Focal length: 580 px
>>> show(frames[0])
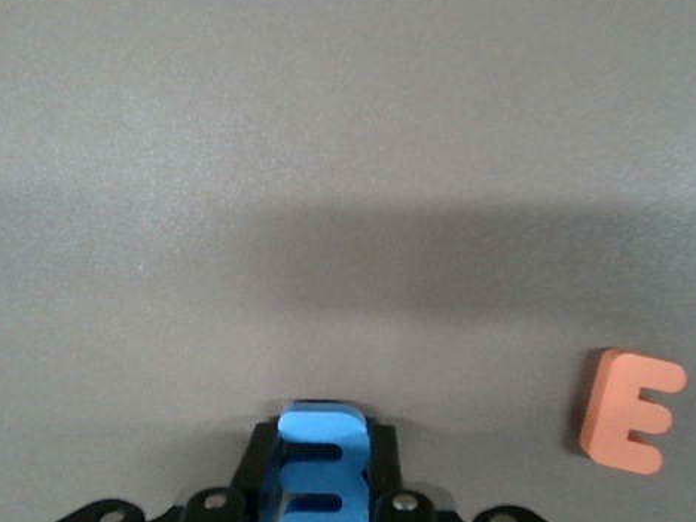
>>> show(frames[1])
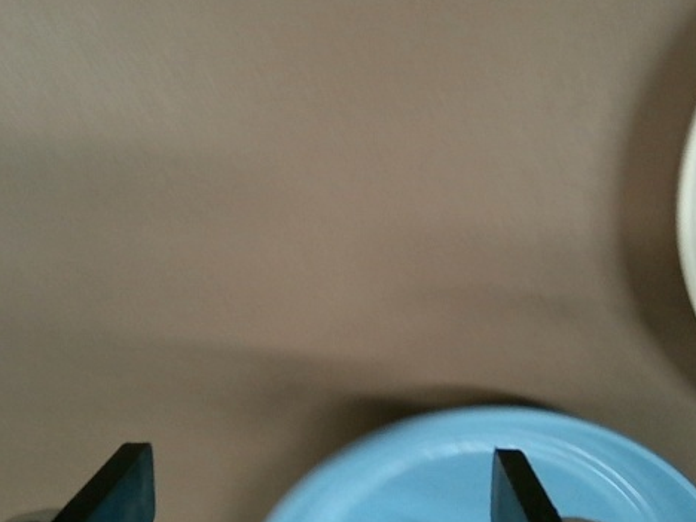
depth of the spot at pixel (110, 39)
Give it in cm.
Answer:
20.8 centimetres, roughly.
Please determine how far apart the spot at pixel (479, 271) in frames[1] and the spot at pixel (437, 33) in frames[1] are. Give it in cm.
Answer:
8.7 centimetres
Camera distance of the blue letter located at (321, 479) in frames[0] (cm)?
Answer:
It's 15.5 centimetres away.
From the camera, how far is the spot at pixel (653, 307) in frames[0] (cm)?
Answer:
Roughly 15.9 centimetres.
